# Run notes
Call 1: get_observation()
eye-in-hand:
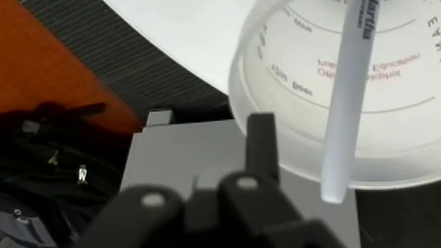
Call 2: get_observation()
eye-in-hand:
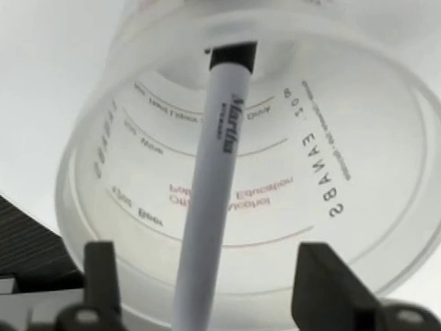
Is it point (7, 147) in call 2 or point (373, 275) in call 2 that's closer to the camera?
In the depth comparison of point (7, 147) in call 2 and point (373, 275) in call 2, the closer one is point (373, 275) in call 2.
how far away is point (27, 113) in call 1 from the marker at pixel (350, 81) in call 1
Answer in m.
A string stretched from the marker at pixel (350, 81) in call 1 to point (27, 113) in call 1 would measure 1.33m.
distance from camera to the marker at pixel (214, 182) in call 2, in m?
In camera coordinates, the marker at pixel (214, 182) in call 2 has a depth of 0.18m.
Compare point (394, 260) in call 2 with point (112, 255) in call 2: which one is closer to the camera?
Between point (394, 260) in call 2 and point (112, 255) in call 2, the one that comes first in depth is point (112, 255) in call 2.
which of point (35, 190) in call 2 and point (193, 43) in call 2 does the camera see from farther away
Between point (35, 190) in call 2 and point (193, 43) in call 2, the greater distance from the camera belongs to point (35, 190) in call 2.
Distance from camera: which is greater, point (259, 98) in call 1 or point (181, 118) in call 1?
Ranking point (259, 98) in call 1 and point (181, 118) in call 1 by depth, the farther comes out as point (181, 118) in call 1.
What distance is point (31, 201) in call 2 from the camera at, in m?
Relative to the camera, point (31, 201) in call 2 sits at a depth of 0.29m.
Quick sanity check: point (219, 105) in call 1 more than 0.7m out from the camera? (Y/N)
Y
